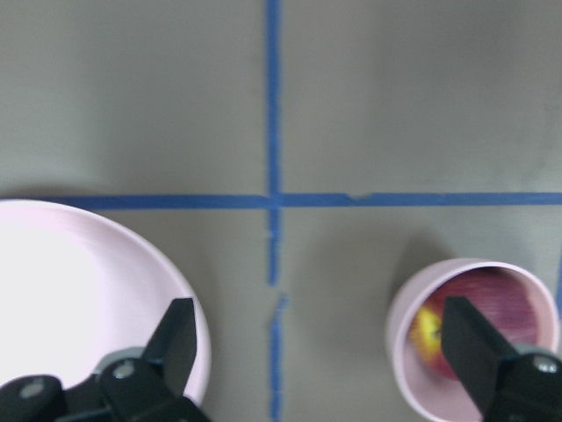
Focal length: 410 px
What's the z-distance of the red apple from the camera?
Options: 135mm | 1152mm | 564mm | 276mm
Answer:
276mm
